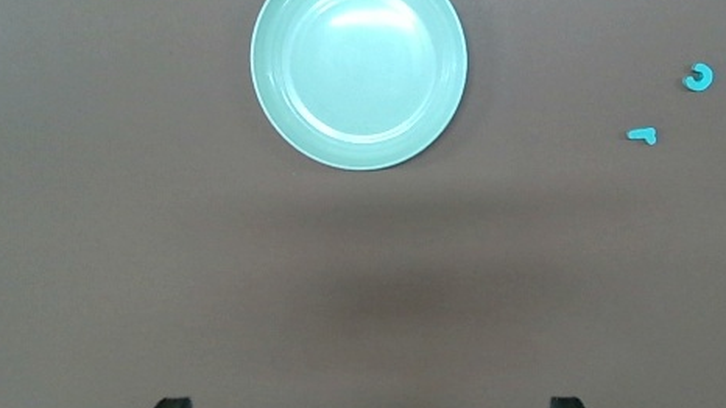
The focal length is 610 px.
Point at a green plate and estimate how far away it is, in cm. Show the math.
Position in the image: (360, 63)
Edges: (251, 59), (466, 59)
Span in pixels = 466 - 251 = 215 px
Actual span ≈ 19.7 cm
Distance from the camera = focal length · actual span / span in pixels = 610 · 19.7 / 215 = 55.9 cm
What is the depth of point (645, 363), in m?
0.61
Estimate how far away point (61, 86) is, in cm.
59.0
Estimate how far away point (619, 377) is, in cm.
61.8
